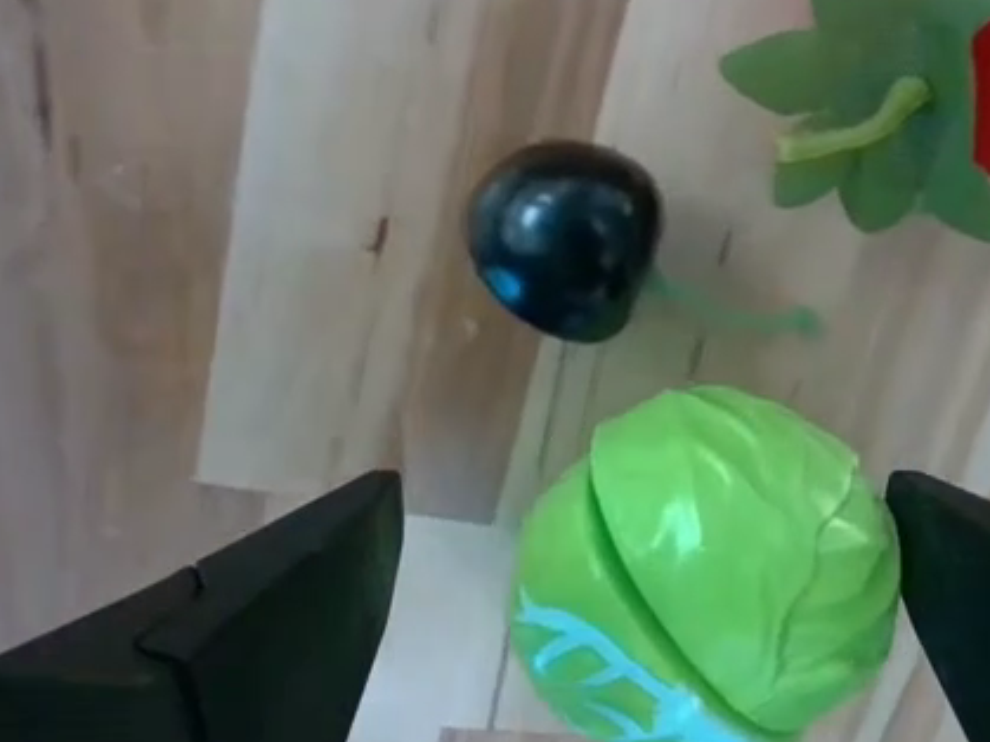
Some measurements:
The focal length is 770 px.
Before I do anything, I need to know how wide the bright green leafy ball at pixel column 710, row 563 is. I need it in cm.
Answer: around 4.3 cm
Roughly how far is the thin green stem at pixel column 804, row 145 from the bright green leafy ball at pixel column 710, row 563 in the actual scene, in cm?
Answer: around 4.7 cm
